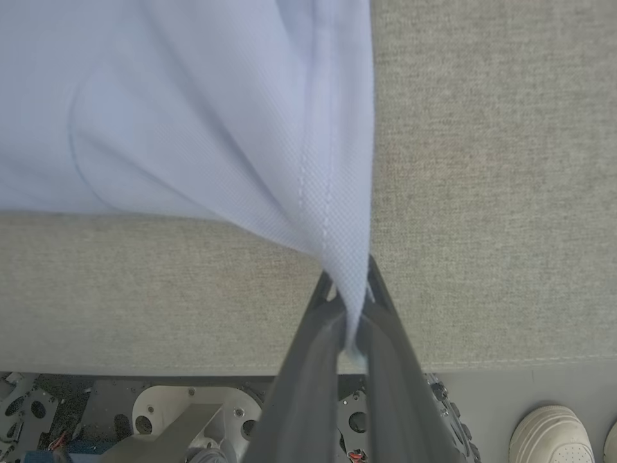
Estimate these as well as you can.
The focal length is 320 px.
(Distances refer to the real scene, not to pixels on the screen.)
<question>What distance separates point <443, 208> from point <448, 258>?</question>
<answer>Approx. 0.021 m.</answer>
<question>Distance from camera to point <410, 229>: does it exceed 0.064 m?</question>
<answer>Yes.</answer>
<question>What's the 3D distance point <416, 252> to point <443, 94>?</question>
<answer>Approx. 0.062 m.</answer>
<question>the depth at point <448, 258>?</question>
<answer>Approx. 0.126 m.</answer>
